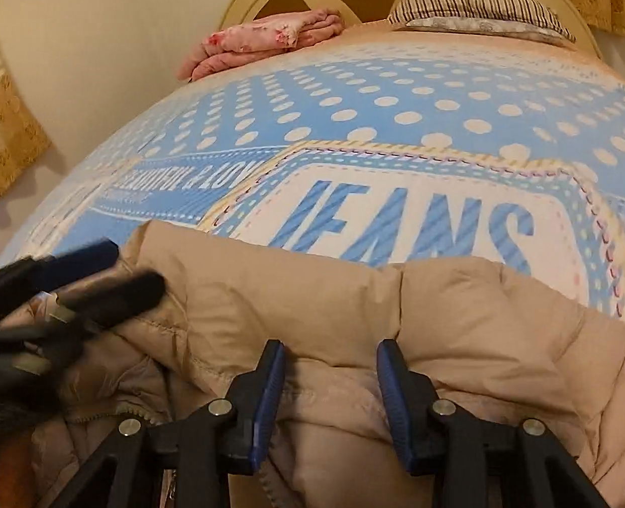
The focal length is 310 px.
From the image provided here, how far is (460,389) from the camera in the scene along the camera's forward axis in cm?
8.1

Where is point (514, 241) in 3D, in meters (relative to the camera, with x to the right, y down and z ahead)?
(0.121, -0.009, 0.156)

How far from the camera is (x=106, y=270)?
15.9 cm

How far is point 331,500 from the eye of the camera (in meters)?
0.073

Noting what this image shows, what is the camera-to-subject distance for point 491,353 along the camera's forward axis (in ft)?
0.261

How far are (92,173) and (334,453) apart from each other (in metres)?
0.729

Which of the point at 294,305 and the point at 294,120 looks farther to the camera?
the point at 294,120

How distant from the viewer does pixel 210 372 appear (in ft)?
0.414

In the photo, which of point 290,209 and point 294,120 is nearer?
point 290,209

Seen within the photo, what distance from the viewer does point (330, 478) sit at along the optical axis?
0.077 m

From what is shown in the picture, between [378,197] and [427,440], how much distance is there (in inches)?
7.03

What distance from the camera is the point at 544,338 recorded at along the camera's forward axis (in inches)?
3.68

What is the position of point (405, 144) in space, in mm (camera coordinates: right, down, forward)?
(84, -100, 259)

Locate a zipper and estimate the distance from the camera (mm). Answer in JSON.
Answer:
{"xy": [271, 492], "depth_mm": 80}

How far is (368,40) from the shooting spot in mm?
727

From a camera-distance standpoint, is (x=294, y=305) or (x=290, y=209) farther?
(x=290, y=209)

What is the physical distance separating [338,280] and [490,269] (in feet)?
0.194

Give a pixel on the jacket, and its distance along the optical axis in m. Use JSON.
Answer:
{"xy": [501, 339], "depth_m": 0.081}

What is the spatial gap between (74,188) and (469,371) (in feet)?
2.529
